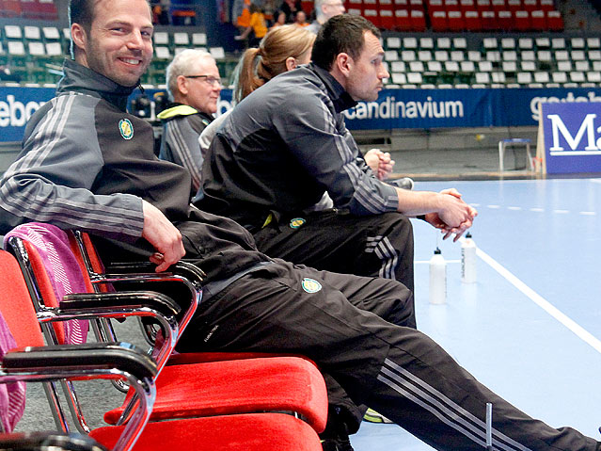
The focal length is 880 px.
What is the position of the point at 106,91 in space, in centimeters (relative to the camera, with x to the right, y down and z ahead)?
(-53, -37, 248)

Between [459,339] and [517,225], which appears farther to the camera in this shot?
[517,225]

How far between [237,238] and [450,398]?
0.80 metres

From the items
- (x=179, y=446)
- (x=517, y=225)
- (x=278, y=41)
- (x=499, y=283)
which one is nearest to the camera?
(x=179, y=446)

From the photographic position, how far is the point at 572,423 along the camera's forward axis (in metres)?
2.94

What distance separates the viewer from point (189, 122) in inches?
183

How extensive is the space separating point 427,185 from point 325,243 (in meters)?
9.16

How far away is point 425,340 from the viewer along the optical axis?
2.23m

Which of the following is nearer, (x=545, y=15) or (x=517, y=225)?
(x=517, y=225)

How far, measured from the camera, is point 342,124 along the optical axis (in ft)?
11.5

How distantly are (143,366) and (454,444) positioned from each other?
3.38 feet

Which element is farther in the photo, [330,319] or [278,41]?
[278,41]

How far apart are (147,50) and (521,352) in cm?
223

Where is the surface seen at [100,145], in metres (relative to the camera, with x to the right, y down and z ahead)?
(-0.53, -0.21, 2.38)

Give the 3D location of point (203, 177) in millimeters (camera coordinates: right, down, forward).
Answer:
(-359, -177, 3318)

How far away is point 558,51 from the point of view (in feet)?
69.2

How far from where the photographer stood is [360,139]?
1889 centimetres

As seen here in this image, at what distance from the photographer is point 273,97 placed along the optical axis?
311 centimetres

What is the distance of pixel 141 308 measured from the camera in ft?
6.71

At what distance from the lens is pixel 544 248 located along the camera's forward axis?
6.87m

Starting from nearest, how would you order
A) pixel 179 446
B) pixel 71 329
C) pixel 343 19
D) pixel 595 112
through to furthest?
pixel 179 446, pixel 71 329, pixel 343 19, pixel 595 112

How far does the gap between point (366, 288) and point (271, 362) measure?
0.61m

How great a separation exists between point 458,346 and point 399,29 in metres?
18.5
